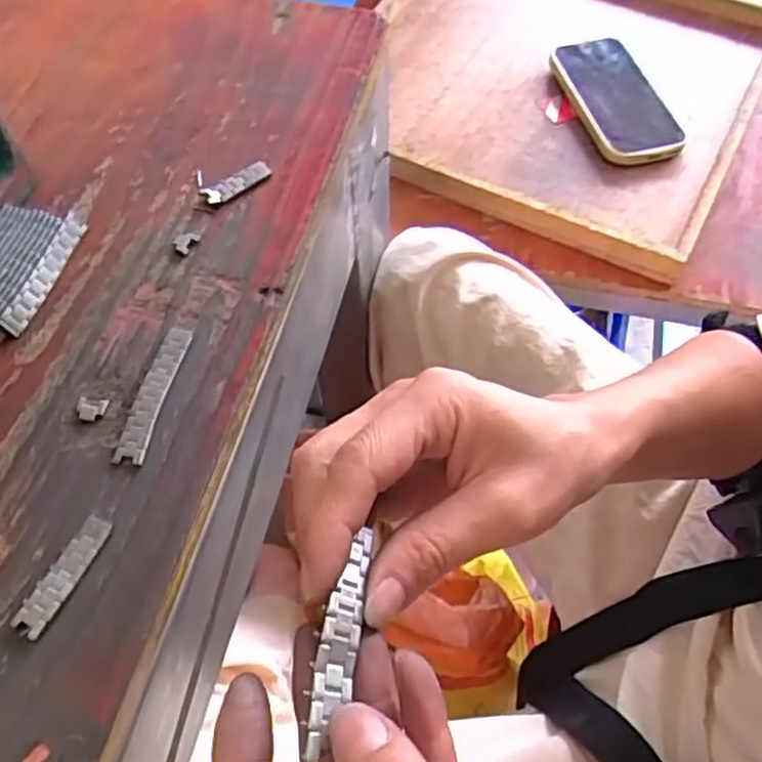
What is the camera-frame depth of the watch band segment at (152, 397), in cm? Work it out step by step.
Edges: (175, 327), (120, 464)
True size across the line of sight ≈ 6.3 cm
Size in pixels = √((175 - 120)² + (464 - 327)²) = 148 px
Focal length ≈ 710 px
Depth = focal length · true size / size in pixels = 710 · 6.3 / 148 = 30.2 cm
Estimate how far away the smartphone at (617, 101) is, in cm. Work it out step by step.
Edges: (571, 44), (655, 162)
True size across the line of sight ≈ 14.2 cm
Size in pixels = √((655 - 571)² + (162 - 44)²) = 145 px
Depth = focal length · true size / size in pixels = 710 · 14.2 / 145 = 69.5 cm
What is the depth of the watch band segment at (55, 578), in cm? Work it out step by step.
Edges: (106, 519), (21, 634)
True size across the line of sight ≈ 5.3 cm
Size in pixels = √((106 - 21)² + (634 - 519)²) = 143 px
Depth = focal length · true size / size in pixels = 710 · 5.3 / 143 = 26.3 cm
